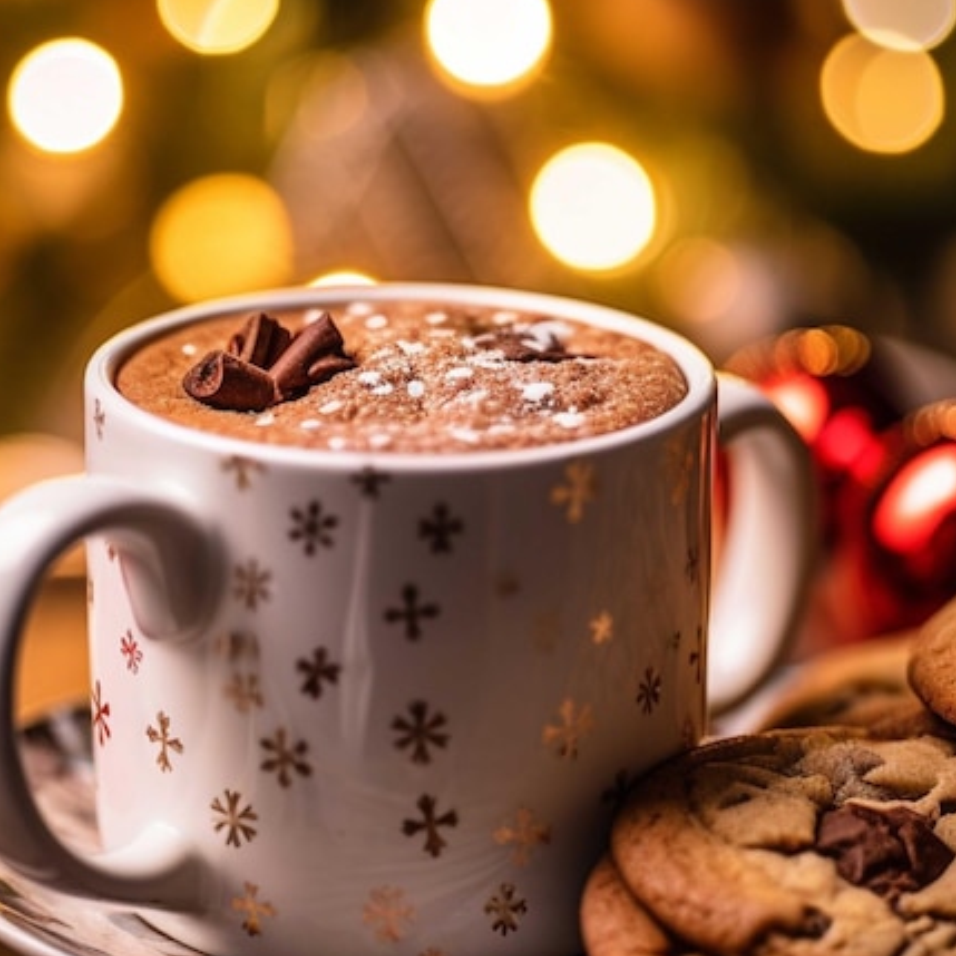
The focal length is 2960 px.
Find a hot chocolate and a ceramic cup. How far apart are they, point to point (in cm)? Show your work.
Hot chocolate: at (402, 377), depth: about 41.7 cm
Ceramic cup: at (373, 658), depth: about 39.4 cm
Offset in the image plane: about 3.9 cm
Depth offset = 41.7 - 39.4 = 2.3 cm
Straight-line distance = sqrt(offset in the image plane^2 + depth offset^2) = sqrt(3.9^2 + 2.3^2) = 4.5 cm
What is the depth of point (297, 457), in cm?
38.8
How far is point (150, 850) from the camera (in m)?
0.414
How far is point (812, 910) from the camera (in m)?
0.380
